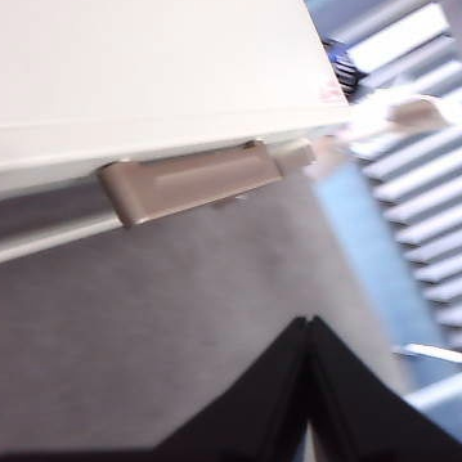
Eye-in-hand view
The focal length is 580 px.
Which side of the fingers is the oven at (79, 26) on, and how far over?
Probably 90mm to the left.
In the gripper's own coordinates, how far up or down is the oven at (79, 26) from its approach axis?
Looks like 61mm up.
Along the gripper's forward direction, how far do the fingertips have left to the oven at (79, 26)?
Approximately 138mm.
